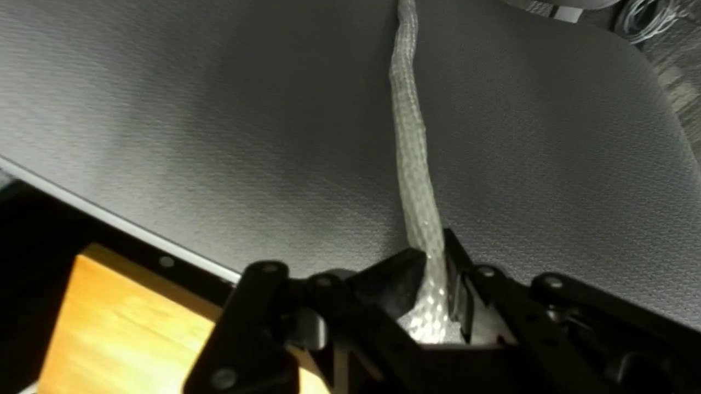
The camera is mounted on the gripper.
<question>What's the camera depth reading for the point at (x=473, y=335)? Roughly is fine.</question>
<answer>Estimated at 5 in.</answer>
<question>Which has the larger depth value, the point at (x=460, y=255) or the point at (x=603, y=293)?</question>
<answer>It would be the point at (x=460, y=255).</answer>
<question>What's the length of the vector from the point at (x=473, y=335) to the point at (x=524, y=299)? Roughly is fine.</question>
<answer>Around 1 in.</answer>
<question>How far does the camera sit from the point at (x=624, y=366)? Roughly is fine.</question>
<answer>About 4 in.</answer>
